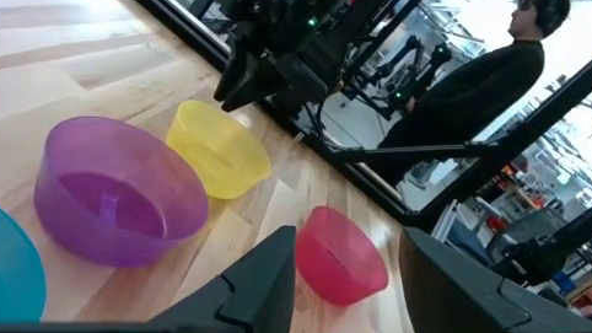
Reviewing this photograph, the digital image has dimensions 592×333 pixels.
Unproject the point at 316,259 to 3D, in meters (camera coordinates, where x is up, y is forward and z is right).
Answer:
(-0.098, 0.415, 0.022)

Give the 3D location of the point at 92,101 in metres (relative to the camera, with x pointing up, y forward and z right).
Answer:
(0.064, 0.402, -0.199)

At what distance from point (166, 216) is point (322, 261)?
163 millimetres

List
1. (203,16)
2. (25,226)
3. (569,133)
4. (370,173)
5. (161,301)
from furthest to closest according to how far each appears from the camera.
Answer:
(569,133) → (203,16) → (370,173) → (161,301) → (25,226)

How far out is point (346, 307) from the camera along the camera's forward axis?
43.7cm

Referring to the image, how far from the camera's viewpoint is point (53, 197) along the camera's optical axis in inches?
9.77

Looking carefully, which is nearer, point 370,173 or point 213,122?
point 213,122

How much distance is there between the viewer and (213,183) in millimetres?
411

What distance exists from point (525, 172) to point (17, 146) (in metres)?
4.770

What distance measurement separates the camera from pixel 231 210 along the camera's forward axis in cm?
42.6

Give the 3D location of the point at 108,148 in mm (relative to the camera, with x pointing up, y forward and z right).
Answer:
(14, 324, -148)

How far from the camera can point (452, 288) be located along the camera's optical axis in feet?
0.230

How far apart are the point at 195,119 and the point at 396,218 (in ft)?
1.603

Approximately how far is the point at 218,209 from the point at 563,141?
16.384 ft

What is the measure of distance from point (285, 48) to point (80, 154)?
0.697 ft

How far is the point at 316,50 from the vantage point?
40.4cm

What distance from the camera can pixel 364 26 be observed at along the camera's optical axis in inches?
15.34

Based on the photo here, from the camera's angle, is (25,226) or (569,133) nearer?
(25,226)

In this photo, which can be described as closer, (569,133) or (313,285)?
(313,285)

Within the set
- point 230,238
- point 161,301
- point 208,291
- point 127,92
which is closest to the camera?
point 208,291

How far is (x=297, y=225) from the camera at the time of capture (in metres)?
0.500

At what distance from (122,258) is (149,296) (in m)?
0.033

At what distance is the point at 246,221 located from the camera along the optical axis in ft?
1.404
